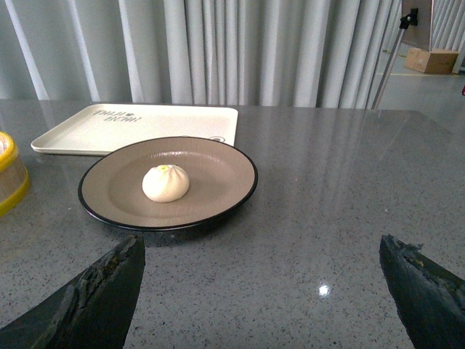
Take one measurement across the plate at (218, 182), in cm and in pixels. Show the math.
Real span: about 21.2 cm
Edge pixels: (79, 196), (256, 171)
Apparent span = sqrt((256 - 79)^2 + (196 - 171)^2) = 179 px
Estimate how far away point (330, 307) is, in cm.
25.9
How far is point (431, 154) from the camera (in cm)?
54.1
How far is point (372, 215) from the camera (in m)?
0.38
